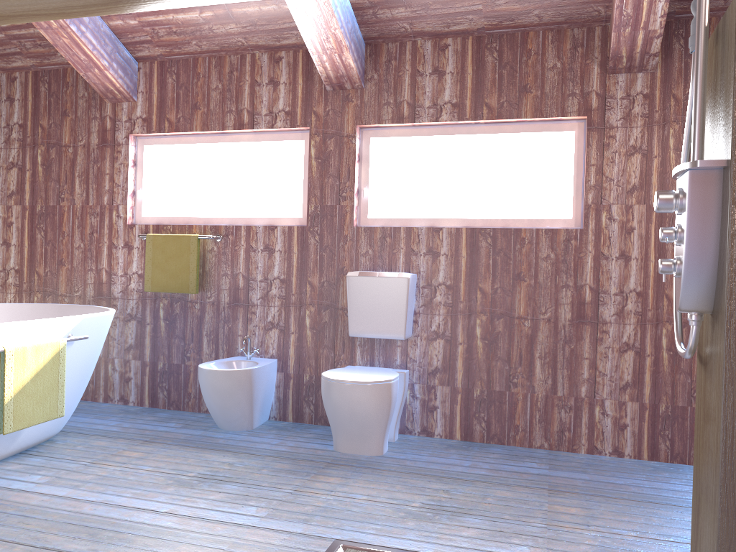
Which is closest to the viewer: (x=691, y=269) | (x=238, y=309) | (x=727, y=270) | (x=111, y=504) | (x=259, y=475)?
(x=727, y=270)

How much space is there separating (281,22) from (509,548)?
292 cm

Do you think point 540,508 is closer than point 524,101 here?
Yes

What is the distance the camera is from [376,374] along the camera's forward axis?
10.5 feet

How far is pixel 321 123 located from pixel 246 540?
7.85ft

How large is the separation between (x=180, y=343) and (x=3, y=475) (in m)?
1.42

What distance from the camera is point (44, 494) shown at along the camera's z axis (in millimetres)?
2492

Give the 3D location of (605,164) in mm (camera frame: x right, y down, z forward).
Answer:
(1218, -573, 3269)

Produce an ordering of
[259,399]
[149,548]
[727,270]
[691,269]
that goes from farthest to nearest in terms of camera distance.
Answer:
1. [259,399]
2. [149,548]
3. [691,269]
4. [727,270]

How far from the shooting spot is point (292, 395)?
12.4 feet

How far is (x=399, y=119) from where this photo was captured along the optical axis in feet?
11.8

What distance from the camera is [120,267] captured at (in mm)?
4139

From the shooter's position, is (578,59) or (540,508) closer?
(540,508)

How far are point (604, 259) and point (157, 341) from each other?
2.72m

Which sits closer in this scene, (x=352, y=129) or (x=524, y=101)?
(x=524, y=101)

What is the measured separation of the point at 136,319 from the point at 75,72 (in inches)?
67.2

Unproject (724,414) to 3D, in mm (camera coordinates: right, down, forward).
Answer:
(698, 271, 1247)

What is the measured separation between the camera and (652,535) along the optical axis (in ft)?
7.46

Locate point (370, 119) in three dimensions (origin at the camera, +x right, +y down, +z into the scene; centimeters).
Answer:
(1, -89, 364)

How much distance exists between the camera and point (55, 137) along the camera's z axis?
4293 mm

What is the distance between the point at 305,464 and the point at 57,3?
7.42ft

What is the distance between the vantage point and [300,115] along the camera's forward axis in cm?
377

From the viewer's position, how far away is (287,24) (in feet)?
11.8
